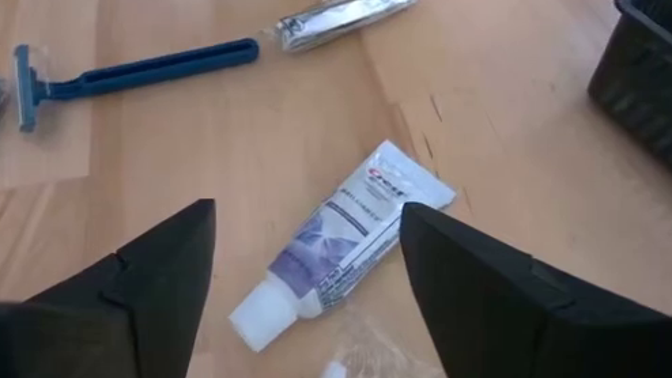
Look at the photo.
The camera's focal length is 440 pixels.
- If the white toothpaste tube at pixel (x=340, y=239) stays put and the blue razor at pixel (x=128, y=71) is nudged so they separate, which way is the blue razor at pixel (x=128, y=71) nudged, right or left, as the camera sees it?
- left
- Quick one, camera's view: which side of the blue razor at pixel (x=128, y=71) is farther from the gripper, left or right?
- left
